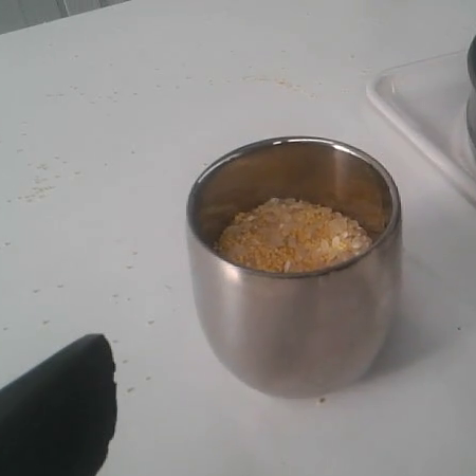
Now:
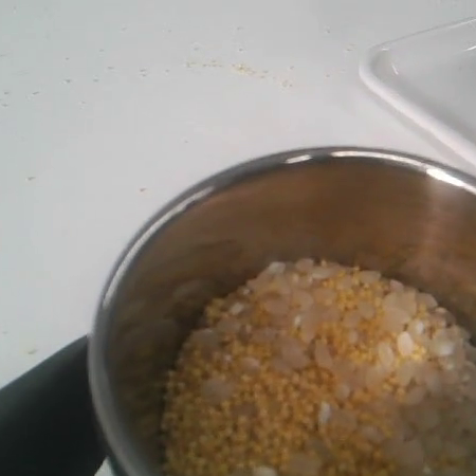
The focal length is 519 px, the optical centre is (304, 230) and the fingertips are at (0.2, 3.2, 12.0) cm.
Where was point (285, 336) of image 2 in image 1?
[274, 232]
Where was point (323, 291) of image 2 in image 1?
[298, 214]
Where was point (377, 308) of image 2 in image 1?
[325, 224]
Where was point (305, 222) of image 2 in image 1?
[290, 176]
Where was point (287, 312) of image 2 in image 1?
[276, 221]
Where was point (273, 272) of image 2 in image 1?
[272, 202]
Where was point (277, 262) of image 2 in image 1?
[275, 198]
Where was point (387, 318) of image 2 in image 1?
[329, 229]
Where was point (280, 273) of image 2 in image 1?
[276, 203]
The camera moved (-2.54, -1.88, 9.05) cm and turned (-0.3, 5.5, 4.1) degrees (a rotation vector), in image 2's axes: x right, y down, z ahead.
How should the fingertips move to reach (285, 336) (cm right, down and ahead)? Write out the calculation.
In image 1: (274, 232)
Lens distortion: small
Without the rotation = (274, 232) rotated by (0.3, -5.5, -4.1) degrees = (224, 233)
Disparity in y = 233 − 336 = -103 px
Pixels from centre = 233 − 230 = 3 px
Depth = (focal length × move down − pixels from centre × move ahead) / disparity = (519 × (-1.88) − 3 × 9.05) / (-103) = (-975.72 − 27.15) / (-103) = -1002.87 / (-103) = 9.7 cm
Right of the camera = (x − centre x) × depth / focal length = (285 − 304) × 9.7 / 519 = -0.4 cm
Down from the camera = (y − centre y) × depth / focal length = (336 − 230) × 9.7 / 519 = 2.0 cm
Offset = (right, down, depth) − fingertips = (-0.4, 2.0, 9.7) − (0.2, 3.2, 12.0) = (-0.6, -1.2, -2.3) cm
Between the fingers? no
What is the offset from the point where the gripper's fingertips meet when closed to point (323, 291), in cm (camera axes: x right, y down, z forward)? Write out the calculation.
In image 1: (298, 214)
Lens distortion: small
Without the rotation = (298, 214) rotated by (0.3, -5.5, -4.1) degrees = (247, 213)
Disparity in y = 213 − 291 = -78 px
Pixels from centre = 213 − 230 = -17 px
Depth = (focal length × move down − pixels from centre × move ahead) / disparity = (519 × (-1.88) − (-17) × 9.05) / (-78) = (-975.72 − (-153.85)) / (-78) = -821.87 / (-78) = 10.5 cm
Right of the camera = (x − centre x) × depth / focal length = (323 − 304) × 10.5 / 519 = 0.4 cm
Down from the camera = (y − centre y) × depth / focal length = (291 − 230) × 10.5 / 519 = 1.2 cm
Offset = (right, down, depth) − fingertips = (0.4, 1.2, 10.5) − (0.2, 3.2, 12.0) = (0.2, -2.0, -1.5) cm
Between the fingers? no
